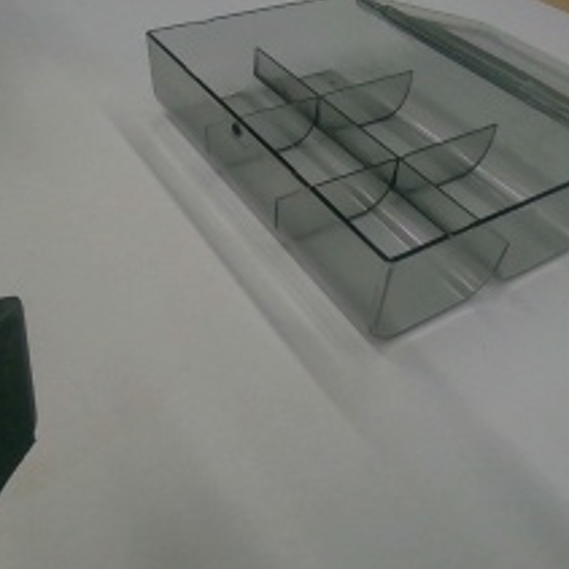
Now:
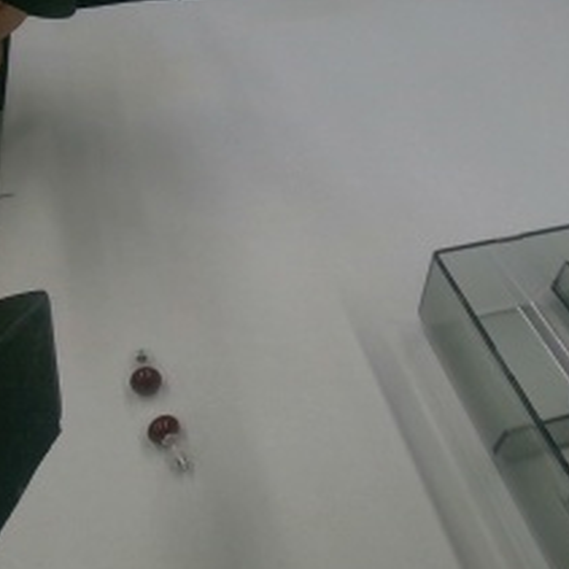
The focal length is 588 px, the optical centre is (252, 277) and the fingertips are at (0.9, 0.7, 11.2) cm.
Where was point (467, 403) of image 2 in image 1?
[195, 141]
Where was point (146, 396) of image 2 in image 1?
out of view
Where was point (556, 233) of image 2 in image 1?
[237, 17]
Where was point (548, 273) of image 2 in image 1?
[247, 59]
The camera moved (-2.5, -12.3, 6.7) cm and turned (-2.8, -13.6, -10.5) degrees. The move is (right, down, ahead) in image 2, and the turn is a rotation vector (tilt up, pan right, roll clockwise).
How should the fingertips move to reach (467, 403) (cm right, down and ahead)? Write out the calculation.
In image 1: (195, 141)
Lens distortion: small
Without the rotation = (195, 141) rotated by (2.8, 13.6, 10.5) degrees = (364, 113)
Parallax in y = 113 − 403 = -290 px
Pixels from centre = 113 − 277 = -164 px
Depth = (focal length × move down − pixels from centre × move ahead) ÷ parallax = (588 × (-12.3) − (-164) × 6.7) ÷ (-290) = (-7232.4 − (-1098.8)) ÷ (-290) = -6133.6 ÷ (-290) = 21.2 cm
Right of the camera = (x − centre x) × depth ÷ focal length = (467 − 252) × 21.2 ÷ 588 = 7.8 cm
Down from the camera = (y − centre y) × depth ÷ focal length = (403 − 277) × 21.2 ÷ 588 = 4.5 cm
From the fingertips = (right, down, depth) − fingertips = (7.8, 4.5, 21.2) − (0.9, 0.7, 11.2) = (6.9, 3.8, 10.0) cm
Between the fingers? no
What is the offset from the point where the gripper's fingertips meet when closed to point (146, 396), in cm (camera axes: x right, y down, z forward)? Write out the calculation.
In image 1: out of view, so can't triangulate
Depth ≈ 22.0 cm
Right of the camera = (x − centre x) × depth ÷ focal length = (146 − 252) × 22.0 ÷ 588 = -4.0 cm
Down from the camera = (y − centre y) × depth ÷ focal length = (396 − 277) × 22.0 ÷ 588 = 4.5 cm
From the fingertips = (right, down, depth) − fingertips = (-4.0, 4.5, 22.0) − (0.9, 0.7, 11.2) = (-4.9, 3.8, 10.8) cm
Between the fingers? no
